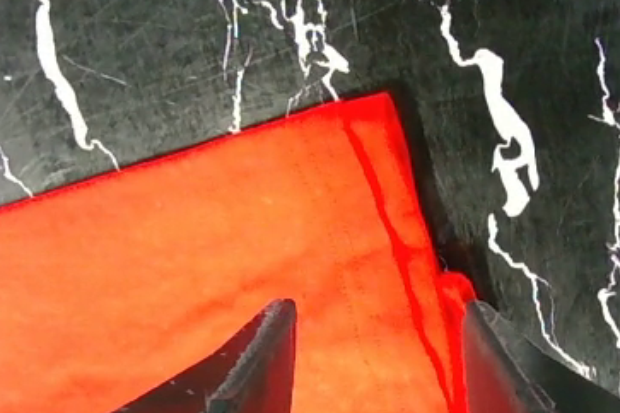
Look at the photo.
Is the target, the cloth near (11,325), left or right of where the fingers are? From what I can see, left.
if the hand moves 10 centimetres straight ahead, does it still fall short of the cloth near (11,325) no
